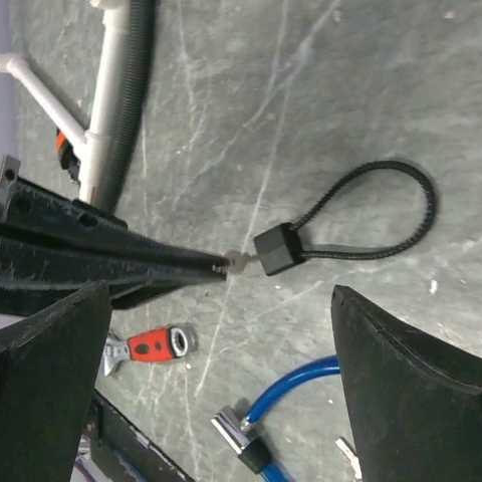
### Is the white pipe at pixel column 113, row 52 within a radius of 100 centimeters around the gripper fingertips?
Yes.

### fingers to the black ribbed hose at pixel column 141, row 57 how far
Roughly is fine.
39 centimeters.

